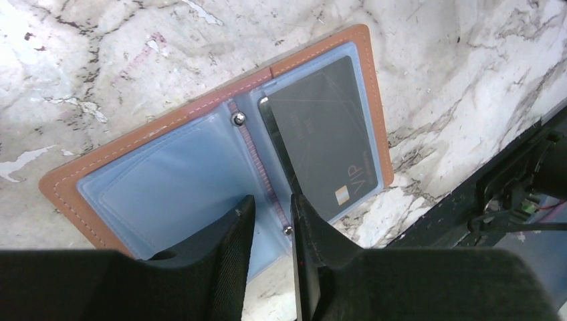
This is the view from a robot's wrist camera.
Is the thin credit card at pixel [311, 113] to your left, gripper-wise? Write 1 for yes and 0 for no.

0

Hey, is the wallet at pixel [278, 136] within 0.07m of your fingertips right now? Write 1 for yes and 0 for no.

1

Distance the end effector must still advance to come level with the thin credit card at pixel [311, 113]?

3.1cm

